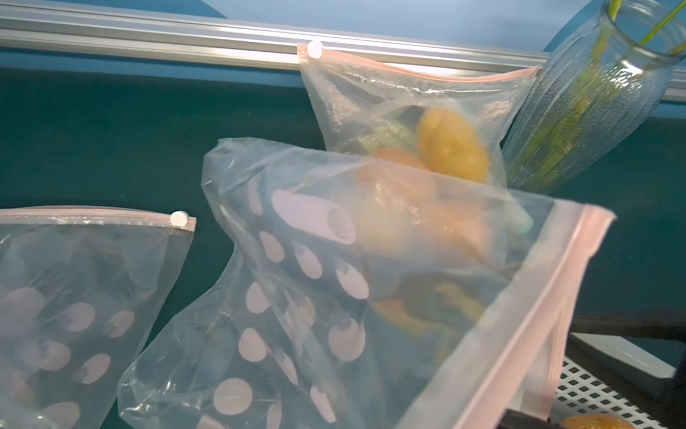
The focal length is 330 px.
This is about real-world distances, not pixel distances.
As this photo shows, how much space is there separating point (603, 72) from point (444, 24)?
20.1 cm

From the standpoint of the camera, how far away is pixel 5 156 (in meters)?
0.36

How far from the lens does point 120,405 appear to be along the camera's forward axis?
266mm

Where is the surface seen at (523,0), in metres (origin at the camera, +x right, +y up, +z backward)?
(0.211, 0.230, -0.384)

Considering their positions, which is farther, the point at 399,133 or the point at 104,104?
the point at 104,104

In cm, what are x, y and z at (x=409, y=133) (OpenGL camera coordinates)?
(6.8, 7.3, -32.9)

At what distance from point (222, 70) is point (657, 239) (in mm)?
584

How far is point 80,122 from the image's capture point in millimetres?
389

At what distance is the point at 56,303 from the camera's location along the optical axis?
284 millimetres

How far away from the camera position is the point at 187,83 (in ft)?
1.41

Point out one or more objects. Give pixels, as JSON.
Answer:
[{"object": "bag", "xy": [367, 290]}]

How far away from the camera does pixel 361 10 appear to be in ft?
1.31

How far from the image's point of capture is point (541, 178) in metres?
0.34

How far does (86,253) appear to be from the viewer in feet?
1.00

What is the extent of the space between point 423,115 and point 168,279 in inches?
11.11

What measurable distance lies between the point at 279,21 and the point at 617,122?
36.1cm

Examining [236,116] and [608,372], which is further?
[236,116]
